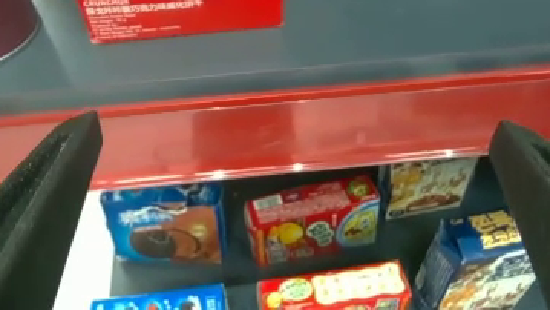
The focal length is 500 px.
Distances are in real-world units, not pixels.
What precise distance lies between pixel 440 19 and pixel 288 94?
0.277 feet

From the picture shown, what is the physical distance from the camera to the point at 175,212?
0.507 meters

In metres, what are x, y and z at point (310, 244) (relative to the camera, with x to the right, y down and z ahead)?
(0.038, 0.096, 0.540)

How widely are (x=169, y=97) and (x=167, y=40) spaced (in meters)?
0.032

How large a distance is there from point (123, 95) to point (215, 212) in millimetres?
315

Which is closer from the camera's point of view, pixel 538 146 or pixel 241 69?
pixel 538 146

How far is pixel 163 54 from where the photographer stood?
21.6 cm

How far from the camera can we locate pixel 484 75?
215mm

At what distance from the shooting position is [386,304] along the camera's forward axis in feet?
1.523

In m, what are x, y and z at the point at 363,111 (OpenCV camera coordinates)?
(0.037, -0.018, 0.213)

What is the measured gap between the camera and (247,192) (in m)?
0.534

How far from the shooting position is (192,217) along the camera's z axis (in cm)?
51.0

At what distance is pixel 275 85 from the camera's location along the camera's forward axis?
8.34 inches

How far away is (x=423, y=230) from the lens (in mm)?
574

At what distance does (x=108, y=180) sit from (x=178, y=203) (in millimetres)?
294

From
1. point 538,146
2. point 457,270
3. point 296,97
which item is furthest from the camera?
point 457,270

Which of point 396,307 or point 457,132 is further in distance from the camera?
point 396,307

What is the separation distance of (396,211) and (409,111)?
37.2 centimetres

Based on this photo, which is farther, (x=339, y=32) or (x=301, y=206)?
(x=301, y=206)

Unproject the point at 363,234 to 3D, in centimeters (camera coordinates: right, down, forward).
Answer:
(9.6, 8.6, 54.7)

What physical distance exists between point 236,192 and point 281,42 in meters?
0.329

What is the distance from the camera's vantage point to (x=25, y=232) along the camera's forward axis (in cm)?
8.6

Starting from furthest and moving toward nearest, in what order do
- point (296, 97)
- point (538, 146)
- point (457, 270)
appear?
point (457, 270)
point (296, 97)
point (538, 146)
